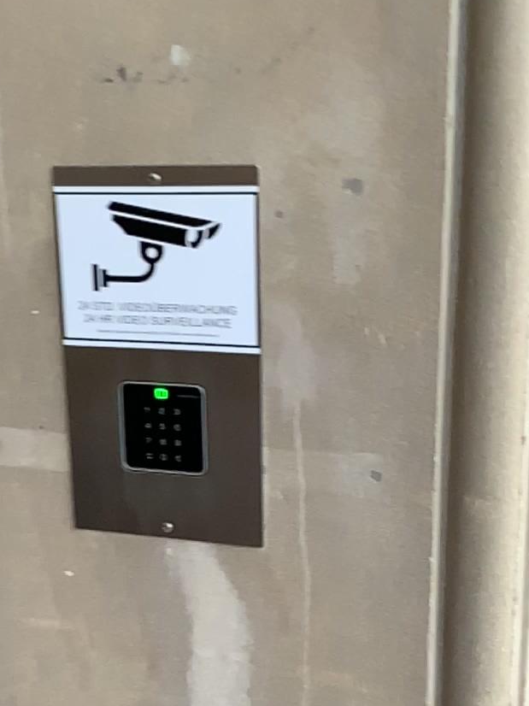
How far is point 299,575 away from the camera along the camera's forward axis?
127cm

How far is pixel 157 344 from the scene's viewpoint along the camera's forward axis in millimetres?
1268

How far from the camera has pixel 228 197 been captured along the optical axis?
122 cm

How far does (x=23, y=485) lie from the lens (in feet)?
4.45

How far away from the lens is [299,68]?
1177 millimetres

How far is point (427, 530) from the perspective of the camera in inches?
48.1

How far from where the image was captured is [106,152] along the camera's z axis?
125cm
